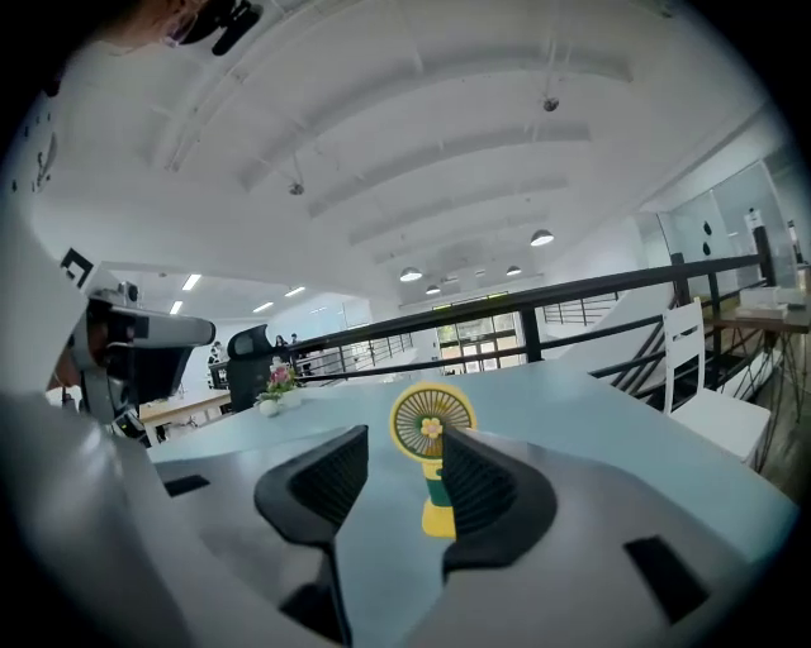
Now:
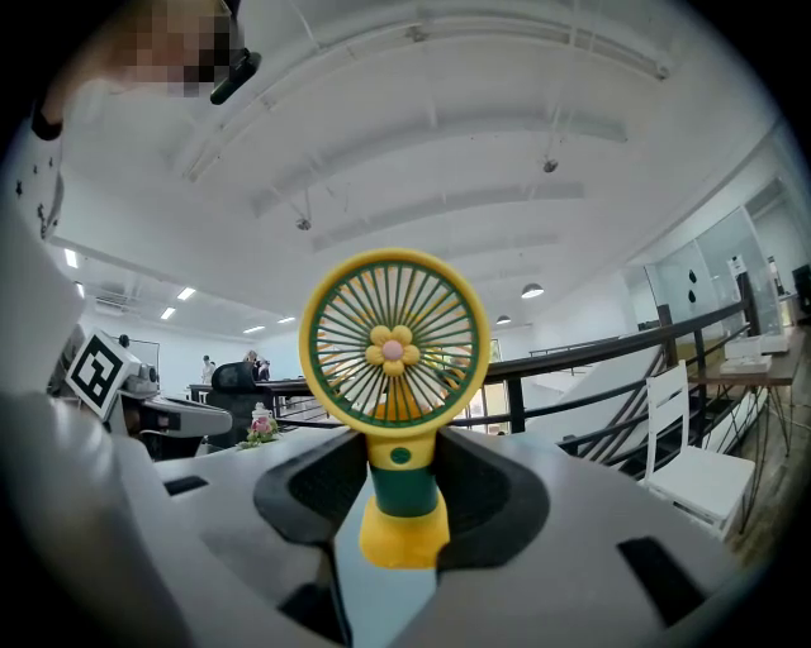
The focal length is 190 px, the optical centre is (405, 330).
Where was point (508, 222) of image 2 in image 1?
[512, 166]
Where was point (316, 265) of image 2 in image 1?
[315, 231]
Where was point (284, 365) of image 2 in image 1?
[298, 336]
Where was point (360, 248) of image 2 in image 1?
[358, 207]
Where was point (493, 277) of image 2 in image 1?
[500, 226]
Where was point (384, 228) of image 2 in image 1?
[381, 183]
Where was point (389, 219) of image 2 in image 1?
[385, 173]
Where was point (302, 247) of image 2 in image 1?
[298, 213]
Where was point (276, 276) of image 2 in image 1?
[277, 248]
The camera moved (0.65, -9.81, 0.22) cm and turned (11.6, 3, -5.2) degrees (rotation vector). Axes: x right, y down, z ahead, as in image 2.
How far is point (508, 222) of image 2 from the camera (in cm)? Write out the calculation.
Same point in image 1: (512, 166)
Lens distortion: too large to triangulate
Depth: about 340.8 cm
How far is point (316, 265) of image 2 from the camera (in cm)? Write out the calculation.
Same point in image 1: (315, 231)
Lens distortion: too large to triangulate
Depth: about 396.1 cm
